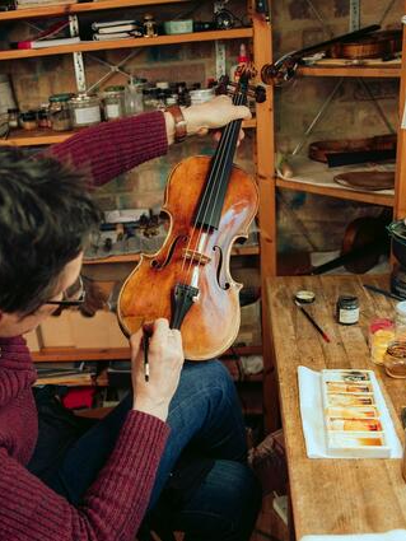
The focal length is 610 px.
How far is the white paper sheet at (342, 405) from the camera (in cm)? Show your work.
Edge pixels: (299, 413), (392, 413)
True size: about 17.0 cm
Size in the image = 392 - 299 = 93 px
Depth = focal length * true size / size in the image = 610 * 17.0 / 93 = 111.5 cm
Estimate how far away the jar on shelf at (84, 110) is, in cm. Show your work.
Edge pixels: (83, 93), (83, 127)
True size: about 11.7 cm
Size in the image = 127 - 93 = 34 px
Depth = focal length * true size / size in the image = 610 * 11.7 / 34 = 209.9 cm
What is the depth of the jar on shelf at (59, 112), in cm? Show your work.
Edge pixels: (58, 94), (60, 131)
True size: about 13.3 cm
Size in the image = sqrt((60 - 58)^2 + (131 - 94)^2) = 37 px
Depth = focal length * true size / size in the image = 610 * 13.3 / 37 = 219.3 cm
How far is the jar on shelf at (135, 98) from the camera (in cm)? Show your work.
Edge pixels: (132, 77), (134, 114)
True size: about 13.6 cm
Size in the image = sqrt((134 - 132)^2 + (114 - 77)^2) = 37 px
Depth = focal length * true size / size in the image = 610 * 13.6 / 37 = 224.2 cm
